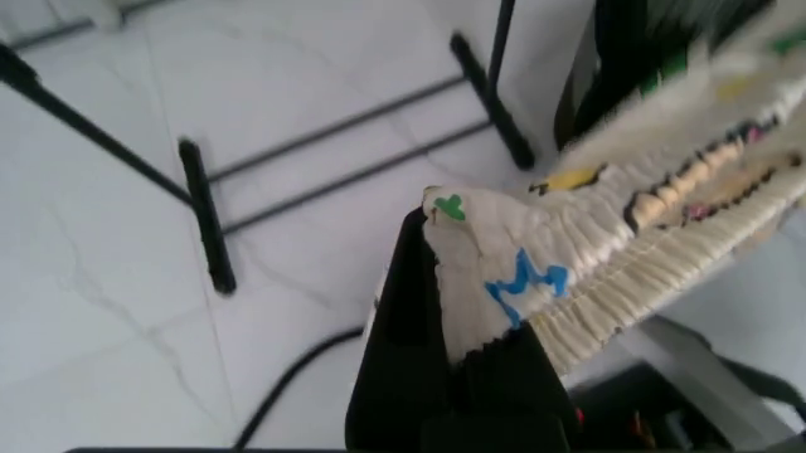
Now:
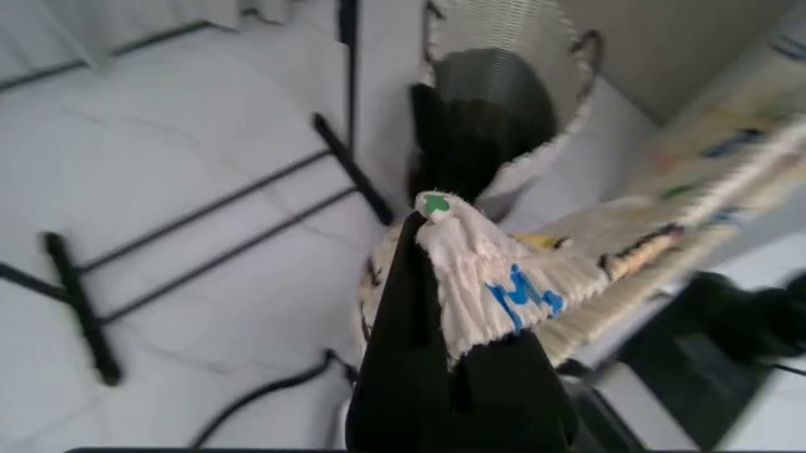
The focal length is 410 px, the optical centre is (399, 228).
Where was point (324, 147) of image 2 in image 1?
[460, 73]
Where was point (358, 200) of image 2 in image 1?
[493, 137]
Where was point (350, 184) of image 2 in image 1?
[485, 117]
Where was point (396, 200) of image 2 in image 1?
[538, 140]
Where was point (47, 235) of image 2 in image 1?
[181, 141]
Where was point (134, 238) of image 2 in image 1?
[257, 153]
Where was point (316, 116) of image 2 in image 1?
[457, 36]
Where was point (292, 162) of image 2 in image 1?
[423, 88]
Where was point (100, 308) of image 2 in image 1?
[221, 219]
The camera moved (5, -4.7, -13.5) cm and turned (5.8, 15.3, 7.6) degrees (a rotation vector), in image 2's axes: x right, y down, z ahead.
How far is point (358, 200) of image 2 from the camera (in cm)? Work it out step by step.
In image 1: (493, 137)
Lens distortion: small
Corrected for the turn = (493, 137) rotated by (-5.8, -15.3, -7.6) degrees = (372, 177)
Shift in y = 177 − 200 = -23 px
Pixels from centre = 177 − 228 = -51 px
Depth = (focal length × move down − pixels from centre × move ahead) / shift = (410 × (-4.7) − (-51) × (-13.5)) / (-23) = (-1927 − 688.5) / (-23) = -2615.5 / (-23) = 113.7 cm
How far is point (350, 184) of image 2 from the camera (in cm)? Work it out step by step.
In image 1: (485, 117)
Lens distortion: small
Corrected for the turn = (485, 117) rotated by (-5.8, -15.3, -7.6) degrees = (362, 159)
Shift in y = 159 − 184 = -25 px
Pixels from centre = 159 − 228 = -69 px
Depth = (focal length × move down − pixels from centre × move ahead) / shift = (410 × (-4.7) − (-69) × (-13.5)) / (-25) = (-1927 − 931.5) / (-25) = -2858.5 / (-25) = 114.3 cm
